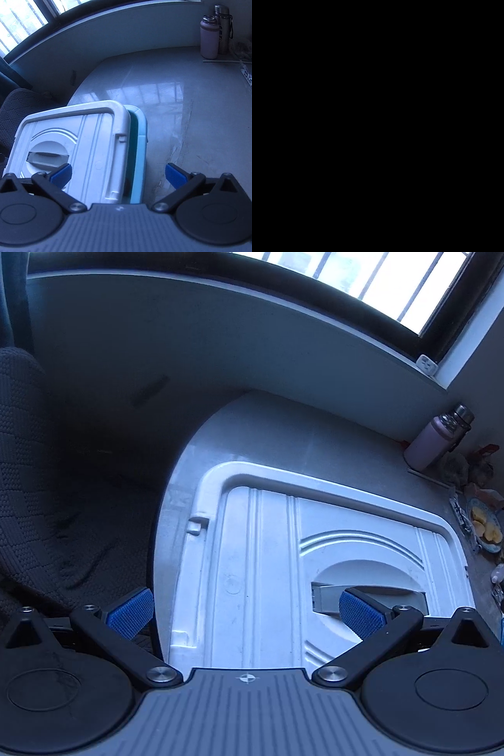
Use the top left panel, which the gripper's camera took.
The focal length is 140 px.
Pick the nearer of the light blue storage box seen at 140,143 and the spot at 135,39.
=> The light blue storage box seen at 140,143
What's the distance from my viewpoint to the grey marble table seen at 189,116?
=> 36.8cm
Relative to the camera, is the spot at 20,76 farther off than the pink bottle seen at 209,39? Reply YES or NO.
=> YES
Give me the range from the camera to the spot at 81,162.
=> 20.6cm
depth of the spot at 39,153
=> 24.9cm
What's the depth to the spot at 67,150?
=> 22.6cm
